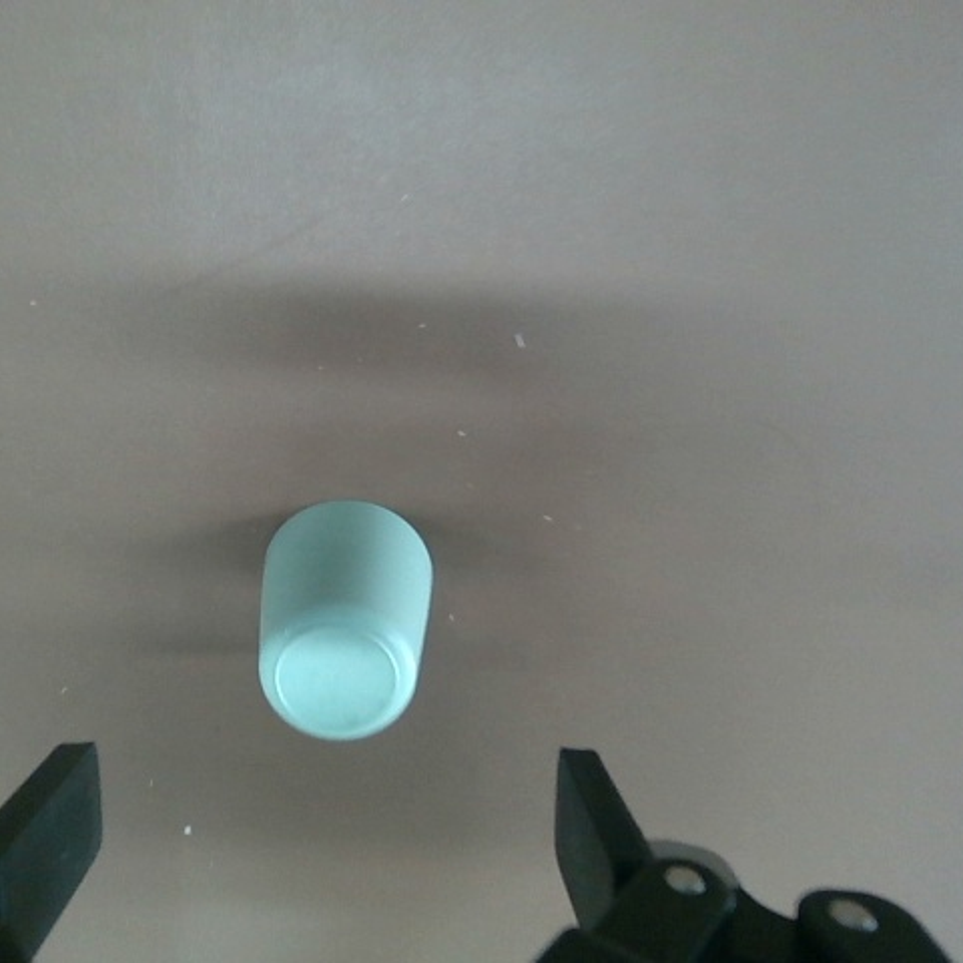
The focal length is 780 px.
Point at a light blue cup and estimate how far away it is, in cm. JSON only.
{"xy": [350, 566], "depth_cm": 29.4}
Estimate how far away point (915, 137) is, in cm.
28.9
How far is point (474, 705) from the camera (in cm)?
37.3
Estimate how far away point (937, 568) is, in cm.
34.9
